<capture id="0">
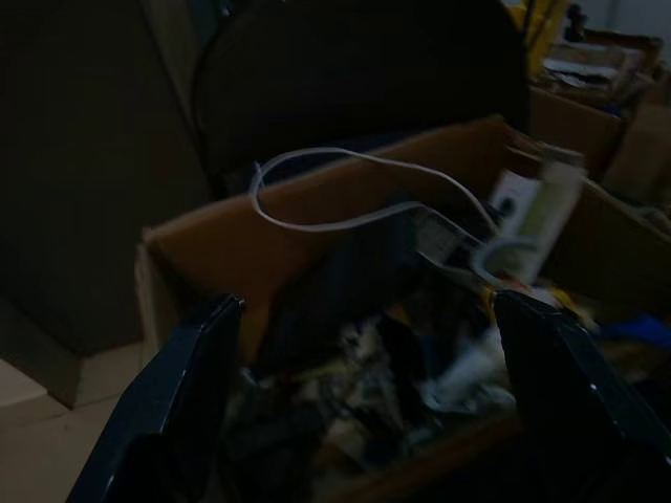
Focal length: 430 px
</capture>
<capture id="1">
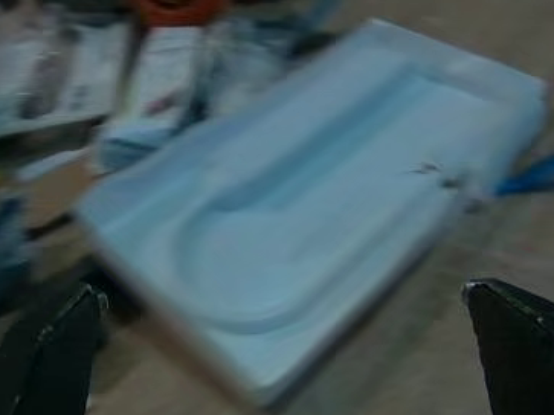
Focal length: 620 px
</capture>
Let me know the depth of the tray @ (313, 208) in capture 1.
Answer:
The camera is 25.8 centimeters from the tray @ (313, 208) in capture 1.
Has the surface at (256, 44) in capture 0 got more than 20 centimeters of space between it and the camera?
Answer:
yes
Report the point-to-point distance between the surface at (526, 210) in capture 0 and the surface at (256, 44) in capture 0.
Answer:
That's roughly 35.9 centimeters.
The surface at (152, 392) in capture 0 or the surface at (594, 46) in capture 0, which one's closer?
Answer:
The closer one is the surface at (152, 392) in capture 0.
